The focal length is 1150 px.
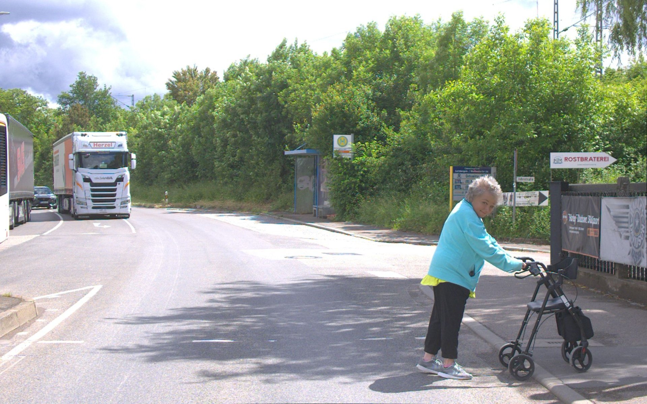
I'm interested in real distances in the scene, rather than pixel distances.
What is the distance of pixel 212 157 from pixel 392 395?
69487mm

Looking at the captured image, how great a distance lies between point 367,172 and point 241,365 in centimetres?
3596

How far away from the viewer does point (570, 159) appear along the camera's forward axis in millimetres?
33442

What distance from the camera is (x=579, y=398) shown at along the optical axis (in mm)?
7874

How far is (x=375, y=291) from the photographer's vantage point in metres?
15.9

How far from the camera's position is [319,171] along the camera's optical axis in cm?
5275

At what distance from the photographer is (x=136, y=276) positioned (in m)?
18.6

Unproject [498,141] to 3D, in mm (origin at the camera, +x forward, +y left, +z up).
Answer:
(35320, -5414, 1716)

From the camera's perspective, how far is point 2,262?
74.4 feet

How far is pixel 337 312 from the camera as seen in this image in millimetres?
13216

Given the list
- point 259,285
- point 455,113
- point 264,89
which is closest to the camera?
point 259,285

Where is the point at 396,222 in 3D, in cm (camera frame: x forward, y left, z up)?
(4057, -265, -85)

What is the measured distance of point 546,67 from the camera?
118ft

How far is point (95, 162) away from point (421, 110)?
15.3 metres

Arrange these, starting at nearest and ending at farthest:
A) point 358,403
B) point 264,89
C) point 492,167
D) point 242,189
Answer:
point 358,403
point 492,167
point 264,89
point 242,189

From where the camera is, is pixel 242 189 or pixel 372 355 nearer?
pixel 372 355

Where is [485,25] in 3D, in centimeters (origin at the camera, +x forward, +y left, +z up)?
(4099, -581, 610)

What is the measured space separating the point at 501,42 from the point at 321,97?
20452 mm

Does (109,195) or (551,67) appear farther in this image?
(109,195)

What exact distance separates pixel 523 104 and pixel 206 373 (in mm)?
28038

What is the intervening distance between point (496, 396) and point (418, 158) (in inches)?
1404

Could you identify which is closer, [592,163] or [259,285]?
[259,285]

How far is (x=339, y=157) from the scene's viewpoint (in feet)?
152
